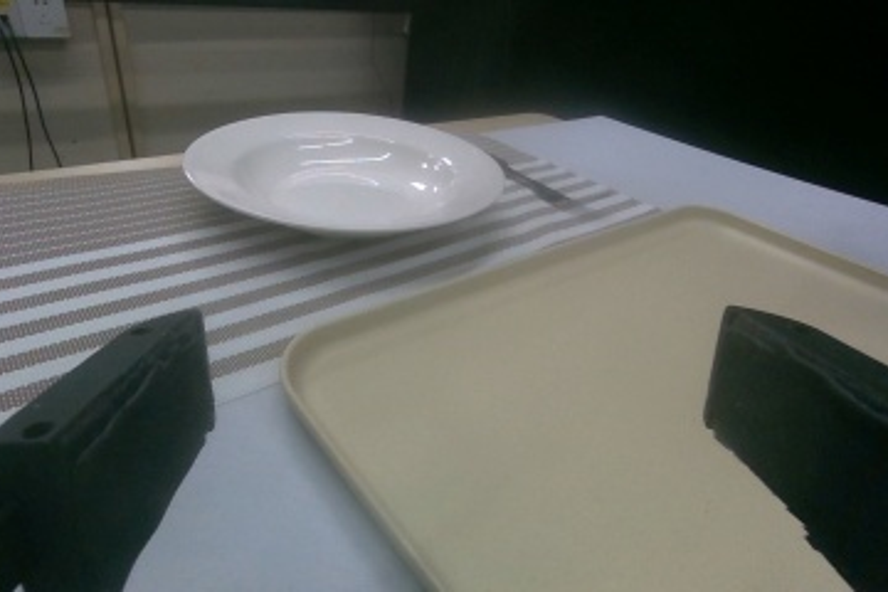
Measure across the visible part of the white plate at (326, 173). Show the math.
True span ≈ 20.4 cm
Opposite edges: (186, 175), (501, 175)
Apparent span = 501 - 186 = 315 px
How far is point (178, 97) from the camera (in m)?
1.421
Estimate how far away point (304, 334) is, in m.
0.236
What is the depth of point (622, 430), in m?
0.222
